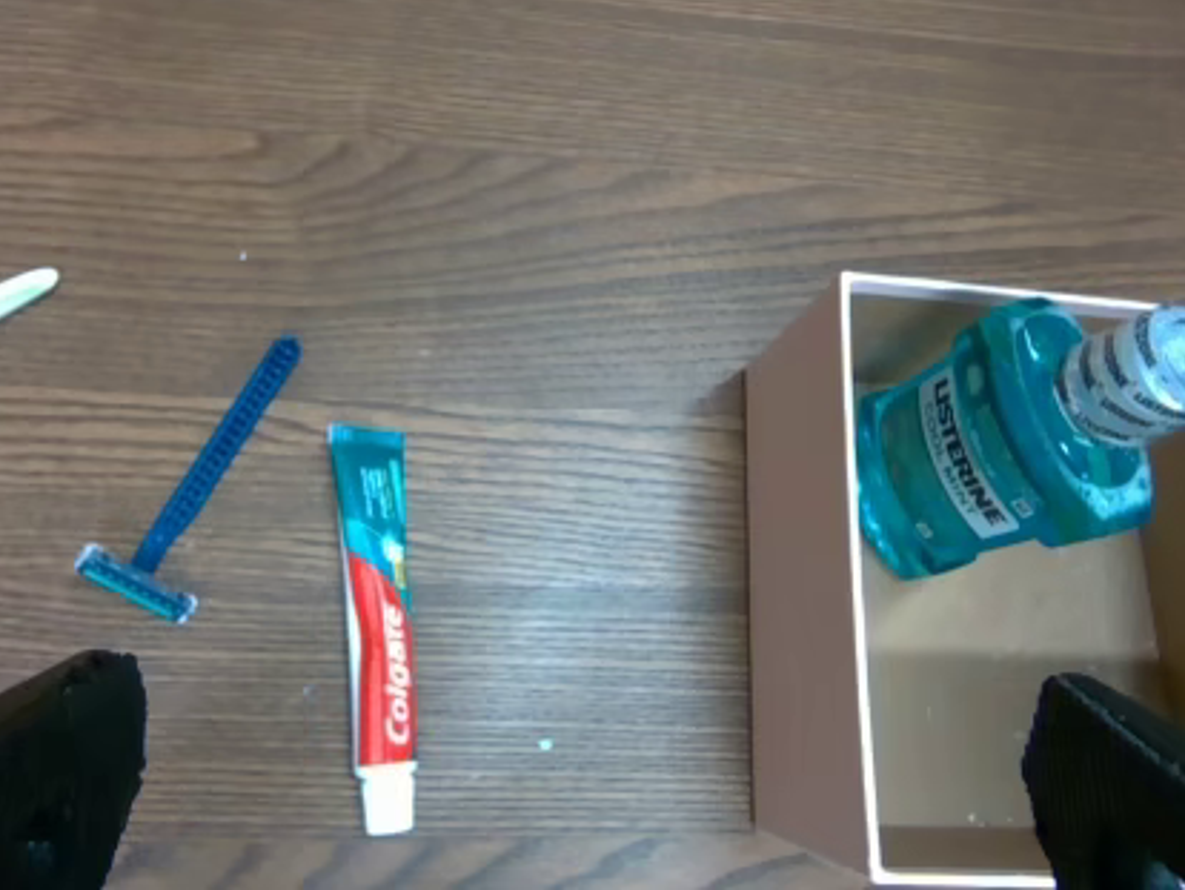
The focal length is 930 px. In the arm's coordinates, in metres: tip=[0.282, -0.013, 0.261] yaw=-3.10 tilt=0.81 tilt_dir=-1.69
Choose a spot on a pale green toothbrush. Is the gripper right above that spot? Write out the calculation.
Pale green toothbrush: pixel (1, 301)
Going straight down, the gripper lands at: (458, 704)
Error right in the image ≈ -0.187 m
Error up in the image ≈ 0.148 m
Image right, in the arm's axes = (cos(yaw), sin(yaw)) = (cos(-3.10), sin(-3.10)) = (-0.999, -0.042)
Image up, in the arm's axes = (-sin(yaw), cos(yaw)) = (0.042, -0.999)
Move = error right * image right + error up * image up = -0.187 * (-0.999, -0.042) + 0.148 * (0.042, -0.999) = (0.193, -0.140) m
Goal = tip + move = (0.282, -0.013) + (0.193, -0.140) = (0.475, -0.153) m
Distance to move = sqrt(0.193^2 + (-0.140)^2) = 0.238 m
Lined up (within 0.02 m)? 0.238 >= 0.02, so no
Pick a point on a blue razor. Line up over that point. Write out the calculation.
Blue razor: pixel (124, 576)
Going straight down, the gripper lands at: (458, 704)
Error right in the image ≈ -0.123 m
Error up in the image ≈ 0.043 m
Image right, in the arm's axes = (cos(yaw), sin(yaw)) = (cos(-3.10), sin(-3.10)) = (-0.999, -0.042)
Image up, in the arm's axes = (-sin(yaw), cos(yaw)) = (0.042, -0.999)
Move = error right * image right + error up * image up = -0.123 * (-0.999, -0.042) + 0.043 * (0.042, -0.999) = (0.125, -0.038) m
Goal = tip + move = (0.282, -0.013) + (0.125, -0.038) = (0.407, -0.051) m
Distance to move = sqrt(0.125^2 + (-0.038)^2) = 0.131 m
Lined up before the move (within 0.02 m)? 0.131 >= 0.02, so no
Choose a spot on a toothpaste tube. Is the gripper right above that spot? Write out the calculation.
Toothpaste tube: pixel (364, 447)
Going straight down, the gripper lands at: (458, 704)
Error right in the image ≈ -0.041 m
Error up in the image ≈ 0.093 m
Image right, in the arm's axes = (cos(yaw), sin(yaw)) = (cos(-3.10), sin(-3.10)) = (-0.999, -0.042)
Image up, in the arm's axes = (-sin(yaw), cos(yaw)) = (0.042, -0.999)
Move = error right * image right + error up * image up = -0.041 * (-0.999, -0.042) + 0.093 * (0.042, -0.999) = (0.045, -0.091) m
Goal = tip + move = (0.282, -0.013) + (0.045, -0.091) = (0.327, -0.104) m
Distance to move = sqrt(0.045^2 + (-0.091)^2) = 0.102 m
Lined up (within 0.02 m)? 0.102 >= 0.02, so no
